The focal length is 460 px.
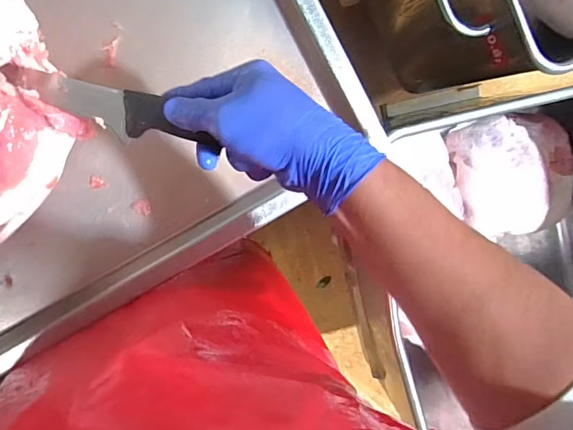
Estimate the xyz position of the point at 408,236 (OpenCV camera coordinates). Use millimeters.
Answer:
(76, 12, 299)

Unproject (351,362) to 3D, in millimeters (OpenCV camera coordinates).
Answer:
(199, 452, 1540)

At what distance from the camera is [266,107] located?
0.990ft

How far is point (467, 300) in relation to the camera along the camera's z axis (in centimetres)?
29.0

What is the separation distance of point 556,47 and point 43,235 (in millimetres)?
851

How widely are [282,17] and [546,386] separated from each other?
17.69 inches

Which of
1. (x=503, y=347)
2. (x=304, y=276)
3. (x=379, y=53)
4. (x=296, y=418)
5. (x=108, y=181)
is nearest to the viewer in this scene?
(x=296, y=418)

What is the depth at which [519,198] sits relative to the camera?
1190mm

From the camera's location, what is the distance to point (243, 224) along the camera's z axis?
56.5 cm

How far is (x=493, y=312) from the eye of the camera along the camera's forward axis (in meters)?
0.29

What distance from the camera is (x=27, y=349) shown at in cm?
54.7

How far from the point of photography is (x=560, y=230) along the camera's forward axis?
1.32m

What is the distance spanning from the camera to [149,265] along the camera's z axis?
0.57m

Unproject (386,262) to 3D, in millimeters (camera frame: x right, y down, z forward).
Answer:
(65, 29, 312)

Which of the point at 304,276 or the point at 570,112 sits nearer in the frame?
the point at 570,112

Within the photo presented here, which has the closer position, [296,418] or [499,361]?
[296,418]

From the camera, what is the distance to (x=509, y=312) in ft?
0.94

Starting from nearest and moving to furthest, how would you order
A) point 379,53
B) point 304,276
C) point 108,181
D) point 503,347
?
point 503,347 < point 108,181 < point 379,53 < point 304,276

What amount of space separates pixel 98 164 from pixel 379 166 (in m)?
0.38

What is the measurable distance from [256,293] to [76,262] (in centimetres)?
23.6

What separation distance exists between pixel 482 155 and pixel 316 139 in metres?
1.01

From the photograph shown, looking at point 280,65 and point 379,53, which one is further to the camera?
point 379,53

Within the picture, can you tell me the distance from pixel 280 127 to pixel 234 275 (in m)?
0.44
